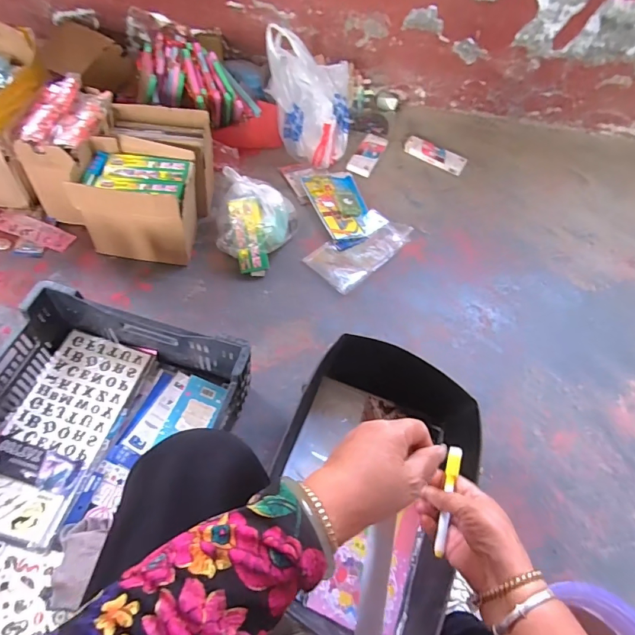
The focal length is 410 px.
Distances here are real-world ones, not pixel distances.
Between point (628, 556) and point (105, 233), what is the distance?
1.302 meters

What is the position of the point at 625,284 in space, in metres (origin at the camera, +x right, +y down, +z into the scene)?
(0.963, -0.105, 1.291)

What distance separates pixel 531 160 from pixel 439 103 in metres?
0.433

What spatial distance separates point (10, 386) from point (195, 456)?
0.548 metres

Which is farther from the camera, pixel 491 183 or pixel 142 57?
pixel 491 183

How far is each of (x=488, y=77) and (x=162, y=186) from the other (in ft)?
4.554

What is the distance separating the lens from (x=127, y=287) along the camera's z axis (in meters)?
0.997

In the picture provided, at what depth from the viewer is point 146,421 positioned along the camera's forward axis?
0.777m

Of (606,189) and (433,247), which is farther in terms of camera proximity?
(606,189)

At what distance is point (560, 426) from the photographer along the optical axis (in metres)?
0.951

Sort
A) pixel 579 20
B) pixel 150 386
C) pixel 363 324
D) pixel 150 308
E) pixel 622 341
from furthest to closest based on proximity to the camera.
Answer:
pixel 579 20
pixel 622 341
pixel 363 324
pixel 150 308
pixel 150 386

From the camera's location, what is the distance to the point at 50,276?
37.91 inches

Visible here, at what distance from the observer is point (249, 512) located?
0.294 meters

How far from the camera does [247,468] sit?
39.2 centimetres

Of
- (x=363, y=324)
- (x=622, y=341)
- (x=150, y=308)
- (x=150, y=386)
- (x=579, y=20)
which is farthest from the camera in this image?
(x=579, y=20)

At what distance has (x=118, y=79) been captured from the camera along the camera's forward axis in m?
1.282

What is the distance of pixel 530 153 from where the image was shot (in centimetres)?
164.4

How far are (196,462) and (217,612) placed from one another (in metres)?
0.136

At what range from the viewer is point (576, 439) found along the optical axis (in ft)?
3.095

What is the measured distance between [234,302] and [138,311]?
0.217 metres

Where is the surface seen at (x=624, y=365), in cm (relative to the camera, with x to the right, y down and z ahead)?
(81.7, 12.7, 109.6)

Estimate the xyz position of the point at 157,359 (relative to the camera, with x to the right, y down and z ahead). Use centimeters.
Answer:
(-32.3, 8.5, 83.1)
